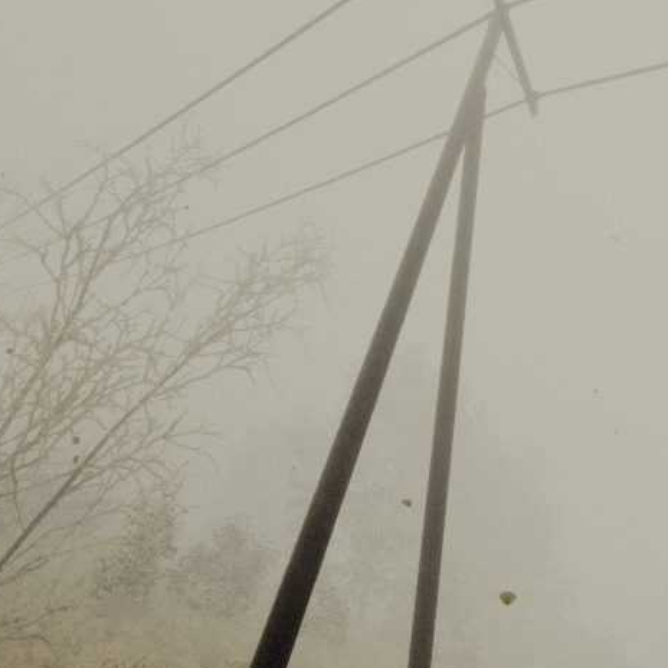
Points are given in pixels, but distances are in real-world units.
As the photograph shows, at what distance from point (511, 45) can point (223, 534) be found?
19.8 metres

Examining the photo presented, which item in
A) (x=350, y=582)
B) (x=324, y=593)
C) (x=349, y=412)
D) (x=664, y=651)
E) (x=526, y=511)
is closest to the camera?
(x=349, y=412)

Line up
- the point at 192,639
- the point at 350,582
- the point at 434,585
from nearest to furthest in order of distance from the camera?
the point at 434,585 < the point at 192,639 < the point at 350,582

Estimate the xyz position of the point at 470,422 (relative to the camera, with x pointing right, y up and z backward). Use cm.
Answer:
(853, -560, -2801)

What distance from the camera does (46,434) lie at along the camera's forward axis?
759 cm

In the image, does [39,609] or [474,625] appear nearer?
[39,609]

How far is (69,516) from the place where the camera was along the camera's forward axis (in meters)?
25.7

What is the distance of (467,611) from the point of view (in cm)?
2326

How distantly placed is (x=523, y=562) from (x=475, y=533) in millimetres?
3523

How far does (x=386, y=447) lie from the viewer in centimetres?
3329

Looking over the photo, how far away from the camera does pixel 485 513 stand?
97.1 feet

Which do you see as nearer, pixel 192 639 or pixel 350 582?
pixel 192 639

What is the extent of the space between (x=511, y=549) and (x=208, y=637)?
23.1m

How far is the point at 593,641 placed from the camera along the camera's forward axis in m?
28.5

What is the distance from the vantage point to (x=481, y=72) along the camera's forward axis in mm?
6322

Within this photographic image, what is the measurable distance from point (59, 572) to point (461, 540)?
28365 millimetres

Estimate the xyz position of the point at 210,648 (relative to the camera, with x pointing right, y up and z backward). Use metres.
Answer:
(-4.05, -10.50, -14.75)

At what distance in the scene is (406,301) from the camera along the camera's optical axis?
474 centimetres

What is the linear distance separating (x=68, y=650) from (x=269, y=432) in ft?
108

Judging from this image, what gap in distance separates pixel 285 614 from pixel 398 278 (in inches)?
128

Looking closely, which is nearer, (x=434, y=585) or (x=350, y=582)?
(x=434, y=585)

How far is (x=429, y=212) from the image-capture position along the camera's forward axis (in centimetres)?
523
